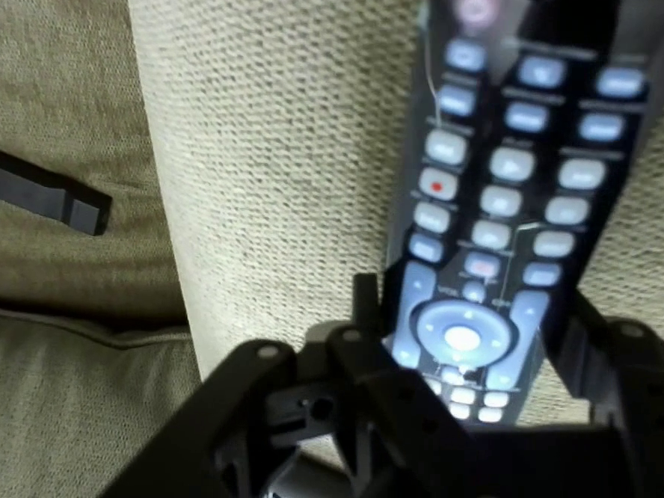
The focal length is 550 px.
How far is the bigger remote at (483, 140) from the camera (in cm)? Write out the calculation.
True size ≈ 4.9 cm
Edges: (409, 105), (615, 202)
Size in pixels = √((615 − 409)² + (202 − 105)²) = 228 px
Depth = focal length × true size ÷ size in pixels = 550 × 4.9 ÷ 228 = 11.8 cm
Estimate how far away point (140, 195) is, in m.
0.510
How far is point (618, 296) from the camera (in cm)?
18.0
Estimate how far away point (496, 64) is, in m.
0.105
